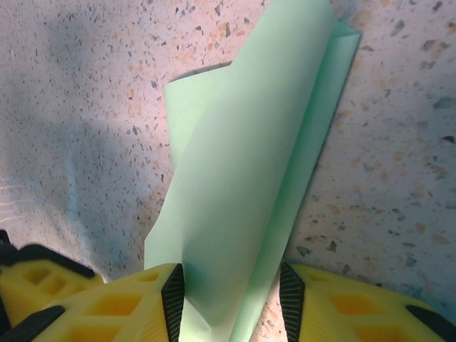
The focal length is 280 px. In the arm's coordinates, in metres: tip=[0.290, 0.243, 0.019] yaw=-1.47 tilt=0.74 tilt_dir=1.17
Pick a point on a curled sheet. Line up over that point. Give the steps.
Curled sheet: pixel (249, 120)
Where the gripper would land: (233, 277)
Gap right in the picture ≈ 0.011 m
Gap up in the picture ≈ 0.051 m
Picture right, in the arm's axes = (cos(yaw), sin(yaw)) = (cos(-1.47), sin(-1.47)) = (0.101, -0.995)
Picture up, in the arm's axes = (-sin(yaw), cos(yaw)) = (0.995, 0.101)
Move = gap right · picture right + gap up · picture up = 0.011 · (0.101, -0.995) + 0.051 · (0.995, 0.101) = (0.052, -0.006) m
Goal = tip + move = (0.290, 0.243) + (0.052, -0.006) = (0.342, 0.237) m
Length of the move = √(0.052² + (-0.006)²) = 0.052 m
Lined up already (within 0.02 m)? 0.052 ≥ 0.02, so no
